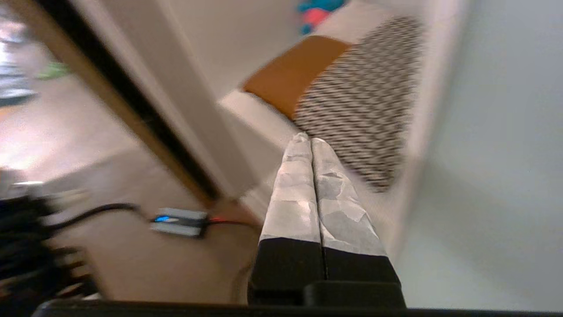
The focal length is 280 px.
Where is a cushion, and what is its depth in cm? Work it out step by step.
Location: (280, 82)
Edges: (267, 102), (319, 36)
Apparent size = sqrt((319 - 267)^2 + (102 - 36)^2) = 84 px
True size ≈ 20.8 cm
Depth = focal length * true size / apparent size = 280 * 20.8 / 84 = 69.3 cm
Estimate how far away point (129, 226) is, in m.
1.253
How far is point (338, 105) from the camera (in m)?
0.571
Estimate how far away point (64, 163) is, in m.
1.605
